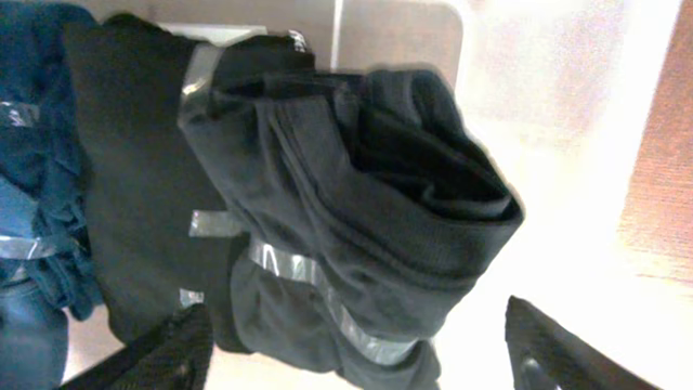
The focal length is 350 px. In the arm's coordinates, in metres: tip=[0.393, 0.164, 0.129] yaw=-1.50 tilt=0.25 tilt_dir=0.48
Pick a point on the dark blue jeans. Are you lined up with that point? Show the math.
Dark blue jeans: pixel (33, 321)
Going straight down, the gripper lands at: (350, 285)
Offset right in the picture ≈ -0.184 m
Offset up in the picture ≈ -0.057 m
Picture right, in the arm's axes = (cos(yaw), sin(yaw)) = (cos(-1.50), sin(-1.50)) = (0.071, -0.997)
Picture up, in the arm's axes = (-sin(yaw), cos(yaw)) = (0.997, 0.071)
Move = offset right × picture right + offset up × picture up = -0.184 × (0.071, -0.997) + (-0.057) × (0.997, 0.071) = (-0.070, 0.179) m
New position = tip + move = (0.393, 0.164) + (-0.070, 0.179) = (0.323, 0.343) m
Distance to move = √((-0.070)² + 0.179²) = 0.192 m
Lined up (within 0.02 m)? 0.192 ≥ 0.02, so no
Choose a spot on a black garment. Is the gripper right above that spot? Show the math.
Black garment: pixel (147, 184)
Going straight down, the gripper lands at: (350, 285)
Offset right in the picture ≈ -0.104 m
Offset up in the picture ≈ 0.023 m
Picture right, in the arm's axes = (cos(yaw), sin(yaw)) = (cos(-1.50), sin(-1.50)) = (0.071, -0.997)
Picture up, in the arm's axes = (-sin(yaw), cos(yaw)) = (0.997, 0.071)
Move = offset right × picture right + offset up × picture up = -0.104 × (0.071, -0.997) + 0.023 × (0.997, 0.071) = (0.016, 0.105) m
New position = tip + move = (0.393, 0.164) + (0.016, 0.105) = (0.409, 0.269) m
Distance to move = √(0.016² + 0.105²) = 0.106 m
Lined up (within 0.02 m)? 0.106 ≥ 0.02, so no
